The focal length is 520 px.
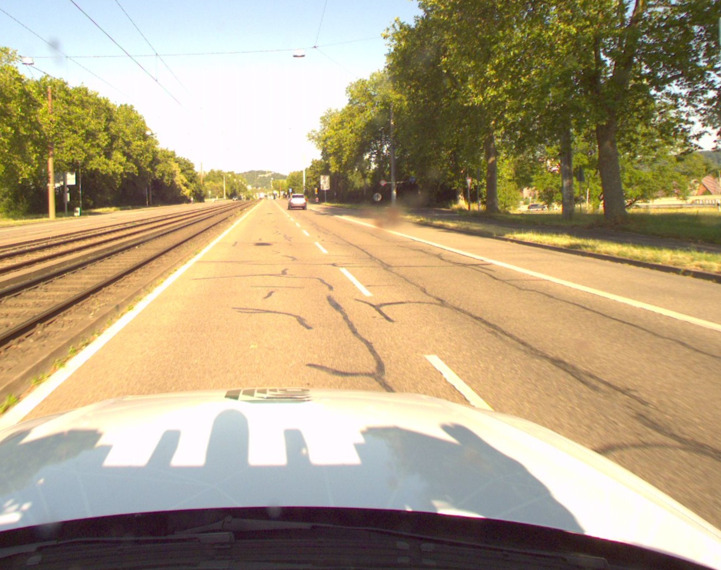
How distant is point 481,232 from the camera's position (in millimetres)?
19838

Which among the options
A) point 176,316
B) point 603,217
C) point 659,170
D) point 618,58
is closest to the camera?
point 176,316

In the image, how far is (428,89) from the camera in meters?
34.0

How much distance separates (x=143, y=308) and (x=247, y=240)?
35.3 ft

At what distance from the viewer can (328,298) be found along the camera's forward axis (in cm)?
774

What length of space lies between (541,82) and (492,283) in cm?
1131

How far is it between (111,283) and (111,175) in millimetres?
61313

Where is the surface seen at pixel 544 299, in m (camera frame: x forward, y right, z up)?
(8.15, 2.48, -0.14)

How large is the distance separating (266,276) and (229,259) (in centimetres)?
288

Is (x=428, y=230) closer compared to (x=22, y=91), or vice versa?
(x=428, y=230)

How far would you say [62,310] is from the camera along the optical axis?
276 inches

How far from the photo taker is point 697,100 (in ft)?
65.7

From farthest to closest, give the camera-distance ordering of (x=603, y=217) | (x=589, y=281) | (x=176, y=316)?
(x=603, y=217) → (x=589, y=281) → (x=176, y=316)

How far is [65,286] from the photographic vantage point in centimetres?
923

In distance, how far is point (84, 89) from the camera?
57.7 meters

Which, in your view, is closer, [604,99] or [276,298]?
[276,298]

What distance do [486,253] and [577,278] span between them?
3765 mm

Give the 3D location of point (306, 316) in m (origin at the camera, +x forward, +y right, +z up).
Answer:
(6.61, -0.73, -0.37)

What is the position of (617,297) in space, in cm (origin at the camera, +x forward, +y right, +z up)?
(840, 353, -9)

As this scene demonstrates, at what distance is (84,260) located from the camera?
11.6 m

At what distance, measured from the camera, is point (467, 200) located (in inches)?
2069

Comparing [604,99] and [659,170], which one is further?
[659,170]

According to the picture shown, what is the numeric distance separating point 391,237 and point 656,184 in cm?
7338
